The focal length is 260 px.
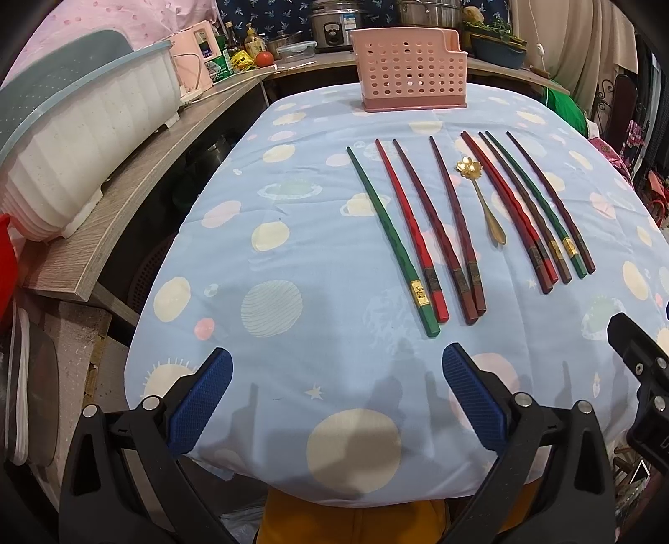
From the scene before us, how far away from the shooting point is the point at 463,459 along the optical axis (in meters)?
0.10

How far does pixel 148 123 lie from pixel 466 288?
49.3cm

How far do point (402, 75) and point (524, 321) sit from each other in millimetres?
372

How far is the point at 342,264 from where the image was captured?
0.19 metres

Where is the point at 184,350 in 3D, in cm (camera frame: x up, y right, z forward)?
(-6.1, -11.7, 16.7)

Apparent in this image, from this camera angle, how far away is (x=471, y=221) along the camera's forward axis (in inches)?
7.55

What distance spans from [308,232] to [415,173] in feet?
0.41

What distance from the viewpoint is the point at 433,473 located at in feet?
0.32

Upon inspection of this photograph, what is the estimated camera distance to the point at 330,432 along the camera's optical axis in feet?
0.41

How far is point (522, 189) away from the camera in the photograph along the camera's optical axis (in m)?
0.20

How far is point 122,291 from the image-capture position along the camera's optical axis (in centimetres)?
45.1

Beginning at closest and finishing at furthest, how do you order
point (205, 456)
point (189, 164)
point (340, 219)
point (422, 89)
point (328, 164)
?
point (205, 456), point (340, 219), point (328, 164), point (422, 89), point (189, 164)

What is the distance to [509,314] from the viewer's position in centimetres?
14.1

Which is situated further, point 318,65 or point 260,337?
point 318,65

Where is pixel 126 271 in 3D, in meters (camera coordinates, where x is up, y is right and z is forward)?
(-0.001, -0.504, 0.471)

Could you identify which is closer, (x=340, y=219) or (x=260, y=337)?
(x=260, y=337)

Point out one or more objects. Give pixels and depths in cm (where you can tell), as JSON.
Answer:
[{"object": "gold flower-headed spoon", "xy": [480, 196], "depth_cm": 20.6}, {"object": "pink perforated utensil holder", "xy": [407, 77], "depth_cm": 30.2}, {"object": "wooden counter", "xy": [138, 184], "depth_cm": 21.9}, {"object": "blue planet-print tablecloth", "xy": [292, 250], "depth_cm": 20.4}, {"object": "white dish rack", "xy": [75, 138]}]

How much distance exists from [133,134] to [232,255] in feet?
1.00
